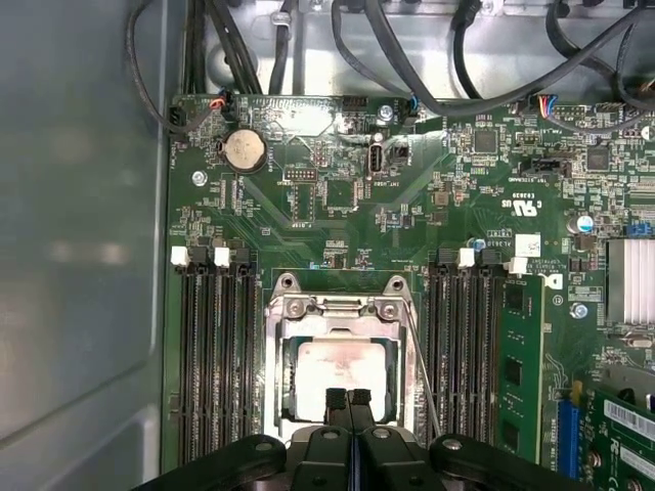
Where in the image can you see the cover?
(338, 306)

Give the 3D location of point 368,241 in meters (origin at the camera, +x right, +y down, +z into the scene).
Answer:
(0.022, -0.004, 0.206)

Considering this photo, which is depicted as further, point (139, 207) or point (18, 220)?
point (139, 207)

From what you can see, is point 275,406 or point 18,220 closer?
point 18,220

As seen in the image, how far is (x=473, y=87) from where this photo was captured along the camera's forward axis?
0.21 m

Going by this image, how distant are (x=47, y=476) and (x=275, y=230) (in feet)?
0.43

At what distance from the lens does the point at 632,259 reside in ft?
0.65

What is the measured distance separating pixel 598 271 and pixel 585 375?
53 millimetres

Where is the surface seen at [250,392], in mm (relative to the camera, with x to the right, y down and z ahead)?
(-38, 72, 204)

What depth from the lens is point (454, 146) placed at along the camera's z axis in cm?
20.7

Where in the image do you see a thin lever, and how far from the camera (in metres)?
(422,358), 0.203 metres

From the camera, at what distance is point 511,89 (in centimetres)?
22.1

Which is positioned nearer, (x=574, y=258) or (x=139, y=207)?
(x=139, y=207)

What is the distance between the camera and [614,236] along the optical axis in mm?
206

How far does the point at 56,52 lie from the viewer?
0.412 ft

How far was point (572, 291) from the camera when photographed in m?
0.20

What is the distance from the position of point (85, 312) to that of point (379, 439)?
110 mm

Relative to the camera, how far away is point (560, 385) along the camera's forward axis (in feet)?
0.67

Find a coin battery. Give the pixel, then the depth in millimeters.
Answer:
[246, 151], 202 millimeters

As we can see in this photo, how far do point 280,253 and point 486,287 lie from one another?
0.10m

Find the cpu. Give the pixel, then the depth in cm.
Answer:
[334, 364], 19.7 cm

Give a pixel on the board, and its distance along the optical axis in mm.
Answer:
(338, 216), 207 mm
